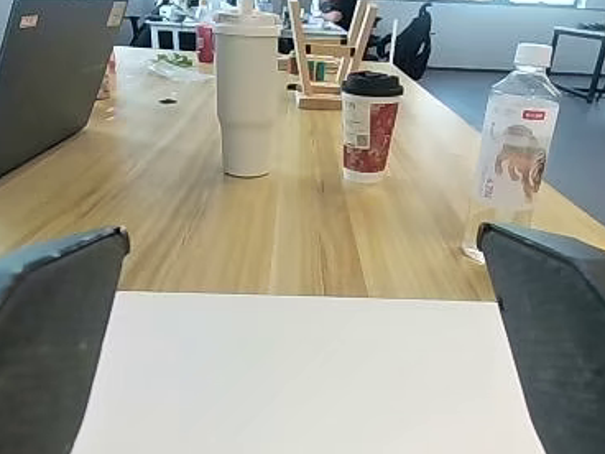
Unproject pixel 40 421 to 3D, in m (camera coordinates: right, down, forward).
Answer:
(-0.038, 0.028, 0.071)

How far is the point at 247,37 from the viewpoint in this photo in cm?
59.5

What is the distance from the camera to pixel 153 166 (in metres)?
0.682

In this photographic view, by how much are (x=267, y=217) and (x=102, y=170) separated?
253 mm

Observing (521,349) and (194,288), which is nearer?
(521,349)

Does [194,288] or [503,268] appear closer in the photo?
[503,268]

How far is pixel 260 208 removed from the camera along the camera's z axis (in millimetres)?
584

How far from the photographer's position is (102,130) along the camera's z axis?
84.0 cm

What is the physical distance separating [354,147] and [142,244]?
0.308 metres

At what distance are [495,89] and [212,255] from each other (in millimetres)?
301

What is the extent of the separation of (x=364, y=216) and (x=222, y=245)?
0.179 meters

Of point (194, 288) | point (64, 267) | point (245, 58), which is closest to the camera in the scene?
point (64, 267)

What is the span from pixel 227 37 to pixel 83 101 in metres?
0.308

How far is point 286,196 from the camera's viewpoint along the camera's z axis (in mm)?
624

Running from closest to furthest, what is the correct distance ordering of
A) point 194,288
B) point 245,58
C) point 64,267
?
point 64,267 < point 194,288 < point 245,58

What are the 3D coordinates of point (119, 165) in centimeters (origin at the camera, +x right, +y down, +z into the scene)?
(-25.1, -8.5, 67.9)

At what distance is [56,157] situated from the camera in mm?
688

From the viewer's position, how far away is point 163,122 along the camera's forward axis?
3.018ft

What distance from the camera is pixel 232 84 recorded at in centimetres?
62.0

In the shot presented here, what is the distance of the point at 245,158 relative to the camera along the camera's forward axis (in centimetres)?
66.3

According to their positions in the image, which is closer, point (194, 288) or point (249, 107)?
point (194, 288)

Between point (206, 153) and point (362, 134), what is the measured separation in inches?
9.98

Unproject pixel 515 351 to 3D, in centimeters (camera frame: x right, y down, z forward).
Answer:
(3.8, 2.2, 9.1)
